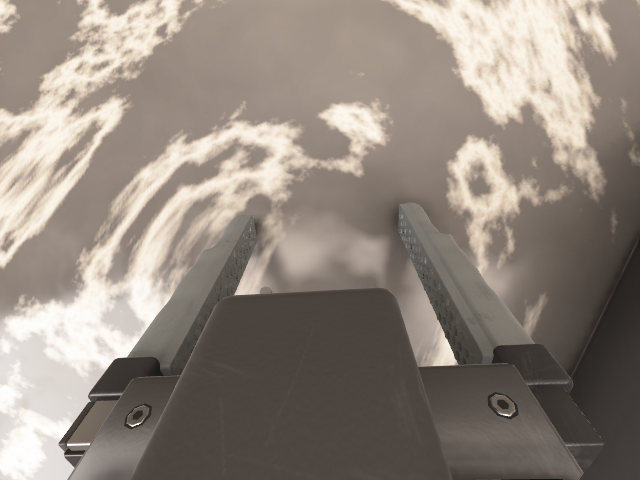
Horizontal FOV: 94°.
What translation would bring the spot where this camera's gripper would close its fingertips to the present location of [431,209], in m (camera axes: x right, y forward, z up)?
(0.061, 0.002, 0.008)

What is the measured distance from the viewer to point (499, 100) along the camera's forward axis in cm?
16.8

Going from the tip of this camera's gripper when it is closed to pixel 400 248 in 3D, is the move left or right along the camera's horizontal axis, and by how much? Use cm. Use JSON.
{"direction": "right", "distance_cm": 4.3}

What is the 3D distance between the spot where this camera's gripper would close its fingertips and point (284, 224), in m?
0.025

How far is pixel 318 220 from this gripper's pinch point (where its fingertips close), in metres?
0.008

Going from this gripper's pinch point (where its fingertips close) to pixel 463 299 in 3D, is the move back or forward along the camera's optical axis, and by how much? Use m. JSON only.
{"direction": "back", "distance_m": 0.076}

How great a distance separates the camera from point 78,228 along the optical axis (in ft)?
0.606

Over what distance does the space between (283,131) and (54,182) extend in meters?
0.148

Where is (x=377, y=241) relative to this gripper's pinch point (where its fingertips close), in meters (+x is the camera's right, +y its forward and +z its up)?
(0.030, 0.004, -0.011)

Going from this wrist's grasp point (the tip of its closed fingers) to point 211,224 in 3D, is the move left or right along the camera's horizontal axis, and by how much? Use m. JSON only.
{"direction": "left", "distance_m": 0.069}

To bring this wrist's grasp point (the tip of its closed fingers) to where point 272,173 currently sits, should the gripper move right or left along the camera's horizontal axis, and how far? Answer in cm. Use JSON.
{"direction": "left", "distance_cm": 3.1}

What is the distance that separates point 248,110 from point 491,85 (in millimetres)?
141

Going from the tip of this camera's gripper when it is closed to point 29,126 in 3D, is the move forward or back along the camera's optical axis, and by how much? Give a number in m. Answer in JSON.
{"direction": "forward", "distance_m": 0.020}

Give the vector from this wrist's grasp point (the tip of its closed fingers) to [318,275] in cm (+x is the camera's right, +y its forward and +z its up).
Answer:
(-0.4, 0.6, -3.1)

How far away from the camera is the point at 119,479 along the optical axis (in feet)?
0.156

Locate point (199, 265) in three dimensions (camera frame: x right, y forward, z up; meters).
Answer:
(-0.050, 0.122, -0.010)

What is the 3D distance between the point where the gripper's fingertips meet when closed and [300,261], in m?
0.028

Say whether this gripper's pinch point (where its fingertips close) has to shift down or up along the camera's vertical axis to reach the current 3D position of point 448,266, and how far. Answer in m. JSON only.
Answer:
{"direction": "down", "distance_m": 0.019}

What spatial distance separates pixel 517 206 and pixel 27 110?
0.303 meters

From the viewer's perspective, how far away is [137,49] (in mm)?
183
